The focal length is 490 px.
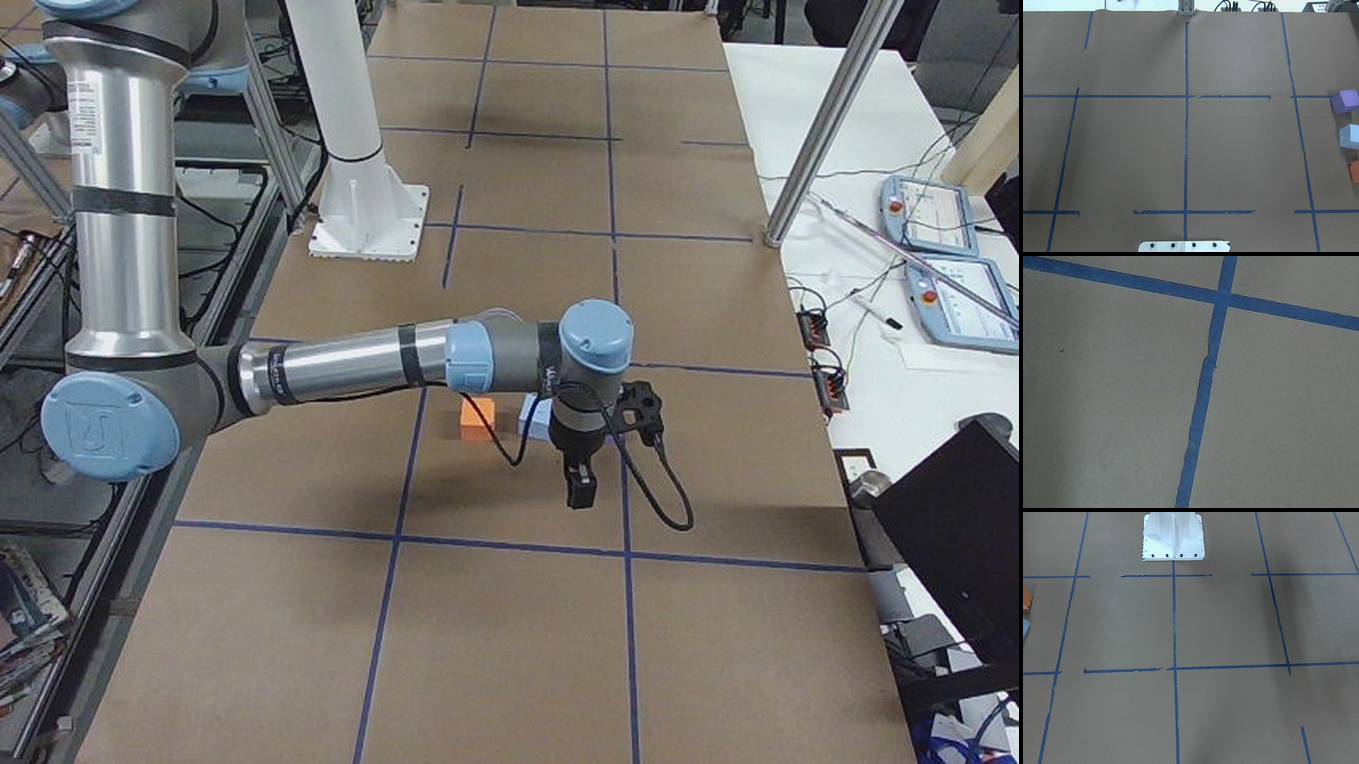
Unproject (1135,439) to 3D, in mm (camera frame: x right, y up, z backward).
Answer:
(-43, -43, -370)

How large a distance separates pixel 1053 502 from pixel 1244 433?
15.4 centimetres

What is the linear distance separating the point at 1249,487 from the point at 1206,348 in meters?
0.11

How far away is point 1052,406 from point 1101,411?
0.04 meters

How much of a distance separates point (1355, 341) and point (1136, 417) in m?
0.18

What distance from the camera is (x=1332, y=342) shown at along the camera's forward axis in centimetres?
38.4

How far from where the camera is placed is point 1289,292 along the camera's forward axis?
375 millimetres

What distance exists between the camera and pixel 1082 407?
1.183 feet

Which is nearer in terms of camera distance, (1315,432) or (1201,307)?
(1201,307)

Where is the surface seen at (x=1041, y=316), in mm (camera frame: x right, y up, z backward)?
(-111, 48, -348)

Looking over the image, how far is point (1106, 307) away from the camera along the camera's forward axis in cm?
35.5

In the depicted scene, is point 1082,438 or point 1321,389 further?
point 1321,389

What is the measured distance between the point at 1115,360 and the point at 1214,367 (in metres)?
0.07

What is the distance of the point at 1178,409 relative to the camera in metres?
0.37

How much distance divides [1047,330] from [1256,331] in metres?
0.16

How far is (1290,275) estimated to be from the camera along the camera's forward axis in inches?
14.69

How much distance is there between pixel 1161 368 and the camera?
36.6 centimetres

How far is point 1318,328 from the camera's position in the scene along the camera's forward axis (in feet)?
1.25

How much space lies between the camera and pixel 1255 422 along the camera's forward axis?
0.38 m

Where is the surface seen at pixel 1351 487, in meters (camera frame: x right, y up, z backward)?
(0.123, -0.081, -0.400)
